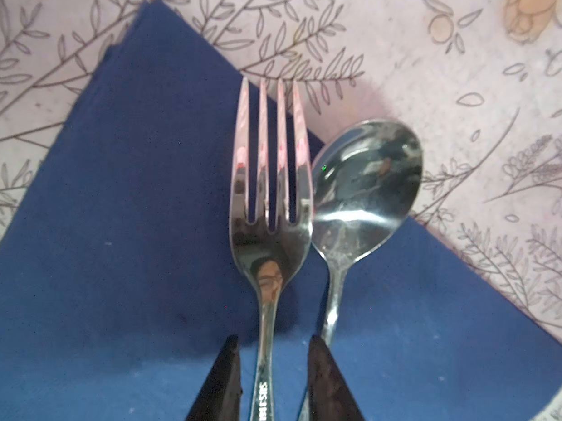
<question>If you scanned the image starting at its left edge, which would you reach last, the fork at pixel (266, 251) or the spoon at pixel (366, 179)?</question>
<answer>The spoon</answer>
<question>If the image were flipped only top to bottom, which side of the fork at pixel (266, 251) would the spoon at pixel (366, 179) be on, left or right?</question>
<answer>Right</answer>
